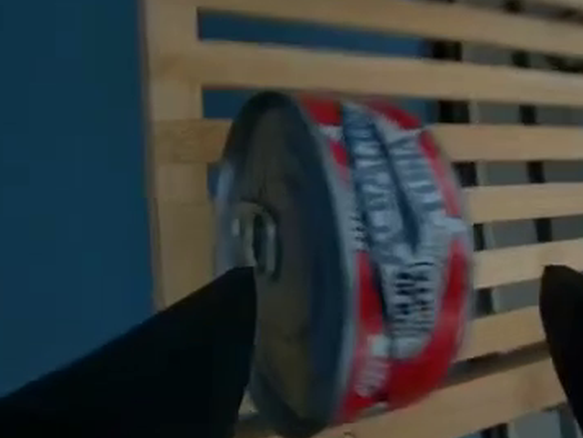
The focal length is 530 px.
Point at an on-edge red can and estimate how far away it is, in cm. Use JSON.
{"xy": [353, 277], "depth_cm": 10.1}
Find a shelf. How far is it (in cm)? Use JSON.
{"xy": [311, 56], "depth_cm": 19.4}
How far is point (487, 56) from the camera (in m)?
0.24
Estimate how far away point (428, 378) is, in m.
0.12
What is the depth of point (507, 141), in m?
0.23
